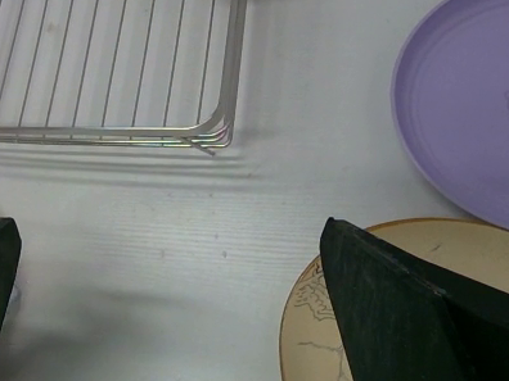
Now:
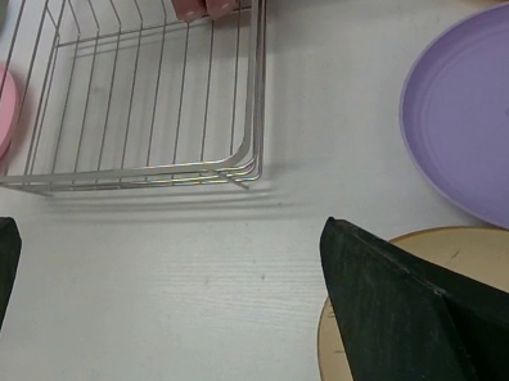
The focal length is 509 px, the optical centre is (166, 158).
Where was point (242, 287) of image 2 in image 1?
[201, 265]
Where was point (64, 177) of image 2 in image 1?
[8, 130]
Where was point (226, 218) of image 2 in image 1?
[189, 187]
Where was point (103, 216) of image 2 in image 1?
[50, 173]
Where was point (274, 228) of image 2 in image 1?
[241, 202]
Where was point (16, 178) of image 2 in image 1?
out of view
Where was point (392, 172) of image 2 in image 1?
[375, 150]
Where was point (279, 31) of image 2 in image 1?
out of view
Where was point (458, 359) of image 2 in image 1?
on the gripper
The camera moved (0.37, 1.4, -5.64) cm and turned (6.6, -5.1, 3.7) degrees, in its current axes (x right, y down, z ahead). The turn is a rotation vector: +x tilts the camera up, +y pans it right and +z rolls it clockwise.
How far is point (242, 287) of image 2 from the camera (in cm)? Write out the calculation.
In image 1: (201, 265)
Lens distortion: small
Corrected for the turn = (201, 265) rotated by (-6.6, 5.1, -3.7) degrees = (258, 325)
Parallax in y = 325 − 287 = 38 px
Pixels from centre = 325 − 158 = 167 px
Depth = (focal length × move down − pixels from centre × move ahead) / parallax = (509 × 1.4 − 167 × (-5.64)) / 38 = (712.6 − (-941.88)) / 38 = 1654.48 / 38 = 43.5 cm
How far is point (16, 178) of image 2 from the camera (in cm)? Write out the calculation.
In image 1: out of view, so can't triangulate
Estimated depth ≈ 46.0 cm
